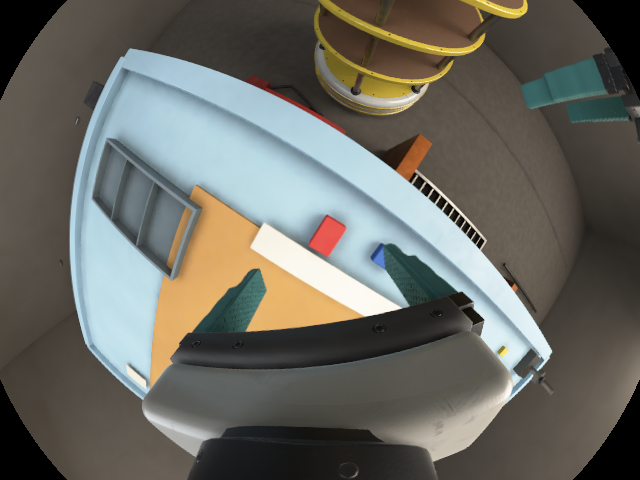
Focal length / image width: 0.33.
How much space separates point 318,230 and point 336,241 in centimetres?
3.5

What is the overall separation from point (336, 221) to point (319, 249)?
0.180 feet

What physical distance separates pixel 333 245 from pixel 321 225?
0.129ft

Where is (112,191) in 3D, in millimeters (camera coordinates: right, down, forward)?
(-543, -127, 348)

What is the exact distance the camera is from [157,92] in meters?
0.30

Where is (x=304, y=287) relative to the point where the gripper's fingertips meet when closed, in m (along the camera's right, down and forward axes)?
(-0.031, 0.063, 0.205)

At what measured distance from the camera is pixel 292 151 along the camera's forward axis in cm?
33.8

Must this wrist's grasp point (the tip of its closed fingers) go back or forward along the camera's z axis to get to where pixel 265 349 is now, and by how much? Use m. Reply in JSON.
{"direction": "back", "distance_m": 0.121}

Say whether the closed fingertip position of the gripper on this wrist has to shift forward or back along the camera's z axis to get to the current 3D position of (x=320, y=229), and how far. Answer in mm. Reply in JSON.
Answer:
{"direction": "forward", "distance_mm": 160}

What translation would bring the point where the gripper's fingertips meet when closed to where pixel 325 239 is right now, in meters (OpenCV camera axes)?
(0.007, -0.027, 0.164)

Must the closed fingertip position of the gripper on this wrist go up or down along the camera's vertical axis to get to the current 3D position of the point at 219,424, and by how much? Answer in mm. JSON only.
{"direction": "down", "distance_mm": 19}

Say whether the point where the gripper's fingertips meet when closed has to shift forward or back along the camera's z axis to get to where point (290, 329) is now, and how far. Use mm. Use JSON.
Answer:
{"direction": "back", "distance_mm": 112}

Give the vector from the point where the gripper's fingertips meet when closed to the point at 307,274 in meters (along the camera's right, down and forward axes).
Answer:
(-0.025, 0.036, 0.191)

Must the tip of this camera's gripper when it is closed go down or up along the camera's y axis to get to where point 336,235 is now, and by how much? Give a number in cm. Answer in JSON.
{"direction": "up", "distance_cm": 3.4}

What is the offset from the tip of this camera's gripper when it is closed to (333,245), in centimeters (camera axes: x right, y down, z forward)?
(2.0, -1.7, 16.6)

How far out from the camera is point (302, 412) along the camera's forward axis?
1.45 inches

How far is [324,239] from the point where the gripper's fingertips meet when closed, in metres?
0.17

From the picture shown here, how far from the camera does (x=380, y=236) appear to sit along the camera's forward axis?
1.223 ft

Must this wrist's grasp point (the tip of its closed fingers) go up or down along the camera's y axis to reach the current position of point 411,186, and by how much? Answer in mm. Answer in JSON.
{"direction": "up", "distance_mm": 115}

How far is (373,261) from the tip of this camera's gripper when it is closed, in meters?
0.20
